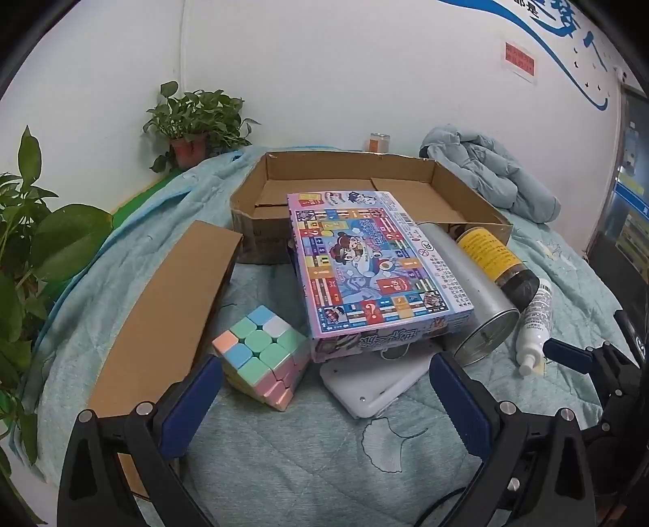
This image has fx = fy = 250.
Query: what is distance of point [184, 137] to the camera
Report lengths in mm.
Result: 741mm
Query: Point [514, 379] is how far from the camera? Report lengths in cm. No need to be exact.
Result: 21cm
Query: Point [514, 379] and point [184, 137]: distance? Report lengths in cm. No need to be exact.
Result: 115cm
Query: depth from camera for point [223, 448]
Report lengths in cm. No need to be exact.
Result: 16cm
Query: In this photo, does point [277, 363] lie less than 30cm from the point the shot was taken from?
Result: Yes
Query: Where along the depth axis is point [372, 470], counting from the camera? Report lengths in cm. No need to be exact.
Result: 16cm
